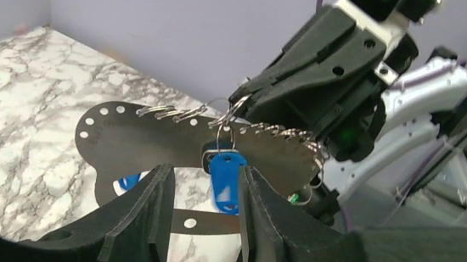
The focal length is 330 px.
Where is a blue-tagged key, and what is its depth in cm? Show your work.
Position in the image: (224, 165)
Edge pixels: (220, 210), (230, 151)
Span in pixels = sqrt((230 - 220)^2 + (210 - 151)^2) = 60 px
Real span ≈ 3.5 cm
Depth = focal length * real span / span in pixels = 330 * 3.5 / 60 = 19.2 cm
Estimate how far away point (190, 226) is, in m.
0.22
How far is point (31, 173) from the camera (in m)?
0.55
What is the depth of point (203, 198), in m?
0.63
